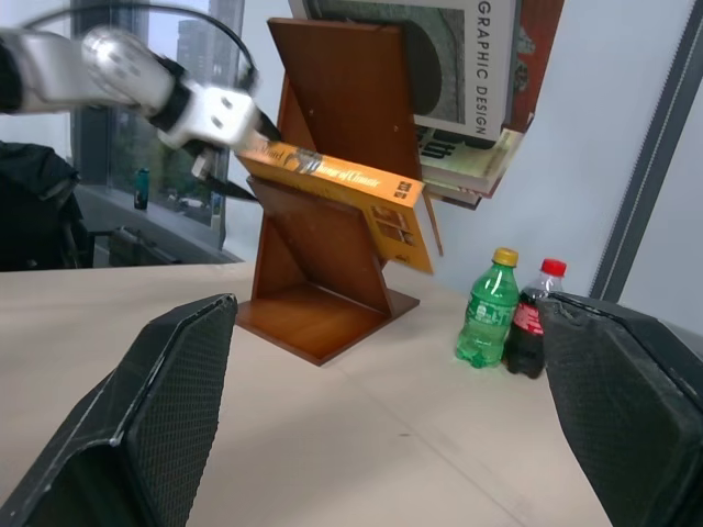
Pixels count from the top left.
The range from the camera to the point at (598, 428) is 7.5 cm.
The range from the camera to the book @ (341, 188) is 44.8 cm.
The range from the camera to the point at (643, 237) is 75.6 cm.
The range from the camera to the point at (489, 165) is 53.2 cm.
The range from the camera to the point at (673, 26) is 71.8 cm.
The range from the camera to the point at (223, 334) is 9.4 cm.
